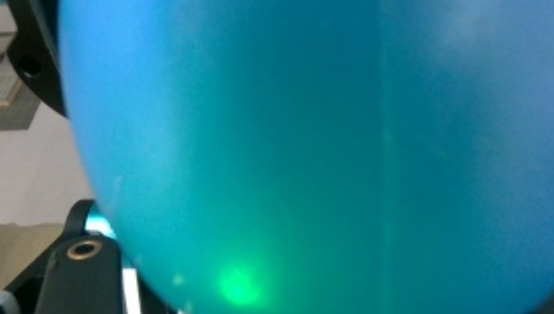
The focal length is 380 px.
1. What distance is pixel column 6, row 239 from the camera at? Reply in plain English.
Maybe 38.8 centimeters.
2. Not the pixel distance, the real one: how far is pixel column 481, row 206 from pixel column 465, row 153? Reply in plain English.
Straight line: 0.8 centimeters.
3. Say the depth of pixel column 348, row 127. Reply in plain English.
Close to 5.0 centimeters.
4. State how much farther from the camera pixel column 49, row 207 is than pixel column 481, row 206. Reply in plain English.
87.7 centimeters, approximately.
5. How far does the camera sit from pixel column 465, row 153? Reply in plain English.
Roughly 5.3 centimeters from the viewpoint.
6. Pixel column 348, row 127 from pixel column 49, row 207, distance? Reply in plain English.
It comes to 107.3 centimeters.
